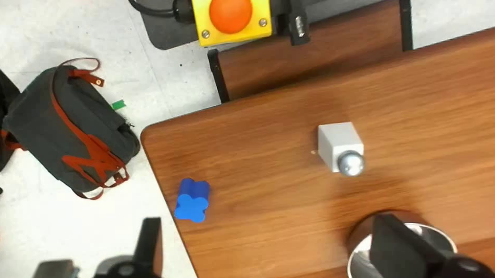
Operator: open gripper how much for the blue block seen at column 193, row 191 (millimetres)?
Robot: The blue block seen at column 193, row 191: about 35 millimetres.
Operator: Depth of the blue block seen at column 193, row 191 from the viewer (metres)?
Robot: It's about 0.455 metres away.
